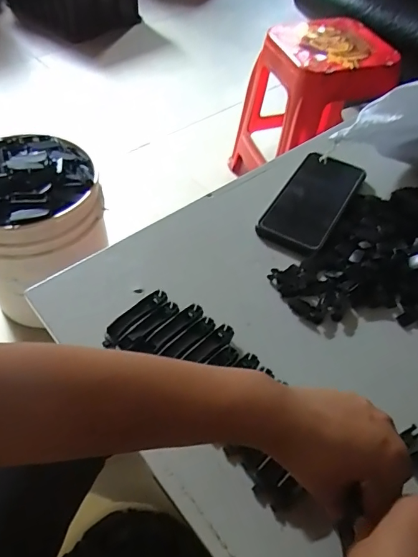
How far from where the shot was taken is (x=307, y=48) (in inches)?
43.79

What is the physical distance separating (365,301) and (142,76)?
2050 millimetres

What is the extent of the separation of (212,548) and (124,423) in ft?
0.475

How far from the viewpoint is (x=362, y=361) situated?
421mm

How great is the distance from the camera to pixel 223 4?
2.319 m

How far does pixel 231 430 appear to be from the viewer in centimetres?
26.9

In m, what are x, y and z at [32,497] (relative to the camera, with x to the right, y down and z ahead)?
(-0.195, 0.242, 0.493)

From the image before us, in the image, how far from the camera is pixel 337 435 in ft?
0.903

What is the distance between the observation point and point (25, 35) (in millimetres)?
2204

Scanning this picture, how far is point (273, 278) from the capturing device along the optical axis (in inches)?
18.54

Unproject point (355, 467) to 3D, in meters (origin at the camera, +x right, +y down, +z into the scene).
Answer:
(0.092, 0.119, 0.282)

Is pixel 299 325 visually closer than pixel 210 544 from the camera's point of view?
No

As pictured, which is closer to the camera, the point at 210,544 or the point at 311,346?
the point at 210,544

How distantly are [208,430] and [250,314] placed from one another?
0.662 feet

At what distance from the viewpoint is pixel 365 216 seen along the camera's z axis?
0.533 metres

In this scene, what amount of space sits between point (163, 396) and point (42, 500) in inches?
13.37

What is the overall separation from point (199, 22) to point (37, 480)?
2.358 meters

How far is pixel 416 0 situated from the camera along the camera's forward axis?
1290 millimetres

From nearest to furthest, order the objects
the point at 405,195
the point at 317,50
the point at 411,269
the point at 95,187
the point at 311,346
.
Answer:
the point at 311,346
the point at 411,269
the point at 405,195
the point at 95,187
the point at 317,50

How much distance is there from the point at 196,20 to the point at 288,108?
1511 millimetres

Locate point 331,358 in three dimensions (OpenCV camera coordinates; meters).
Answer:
(0.117, 0.076, 0.427)

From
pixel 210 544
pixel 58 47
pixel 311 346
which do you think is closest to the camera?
pixel 210 544

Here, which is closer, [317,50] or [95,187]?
[95,187]
